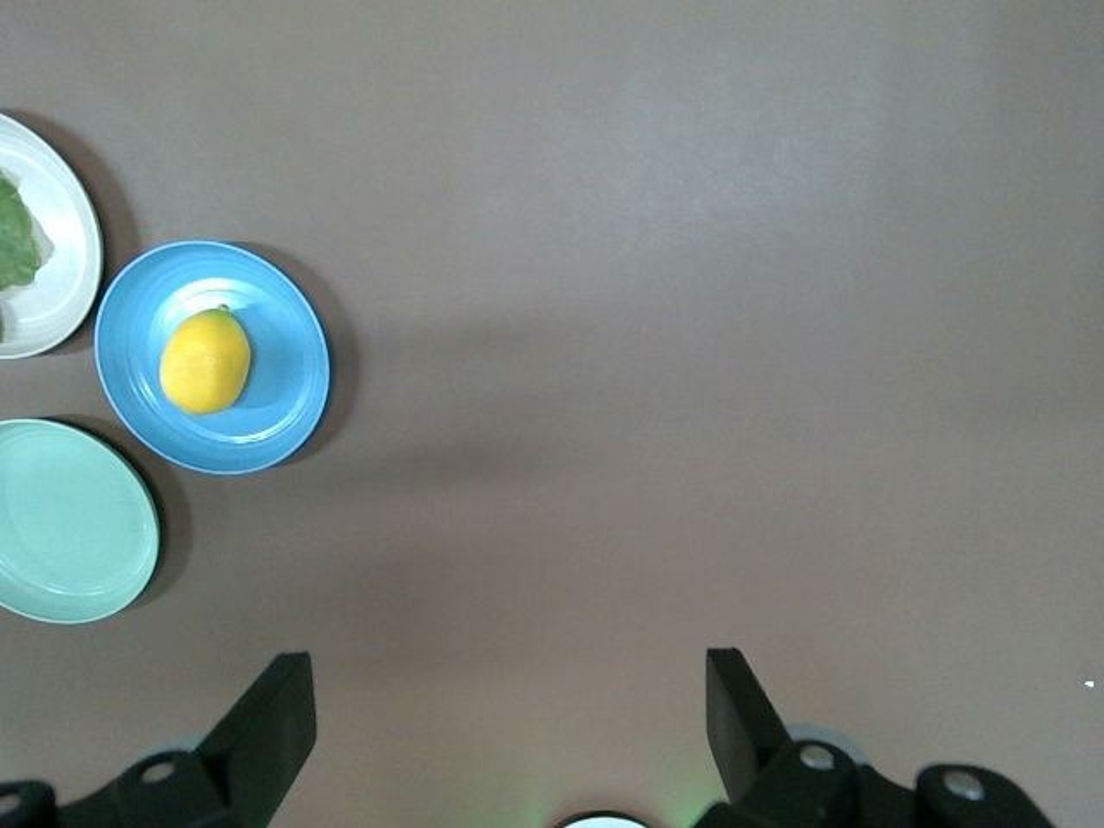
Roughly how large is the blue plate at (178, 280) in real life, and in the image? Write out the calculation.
Actual size: about 20.0 cm
Opposite edges: (95, 357), (328, 357)
Size in the image = 328 - 95 = 233 px
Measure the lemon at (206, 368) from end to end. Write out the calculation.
Actual size: about 7.6 cm
Opposite edges: (189, 317), (220, 409)
Size in the image = sqrt((220 - 189)^2 + (409 - 317)^2) = 97 px
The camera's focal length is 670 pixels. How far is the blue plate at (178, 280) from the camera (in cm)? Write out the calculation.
Distance = focal length * actual size / size in the image = 670 * 20.0 / 233 = 57.5 cm
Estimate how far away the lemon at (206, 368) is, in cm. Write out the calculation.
Distance = focal length * actual size / size in the image = 670 * 7.6 / 97 = 52.5 cm
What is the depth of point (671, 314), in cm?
55.6
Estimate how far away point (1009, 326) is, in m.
0.549
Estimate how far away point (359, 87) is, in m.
0.521
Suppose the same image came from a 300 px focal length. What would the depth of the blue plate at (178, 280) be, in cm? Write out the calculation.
Distance = focal length * actual size / size in the image = 300 * 20.0 / 233 = 25.8 cm
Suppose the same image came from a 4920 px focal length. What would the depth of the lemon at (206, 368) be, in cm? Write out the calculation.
Distance = focal length * actual size / size in the image = 4920 * 7.6 / 97 = 385.5 cm
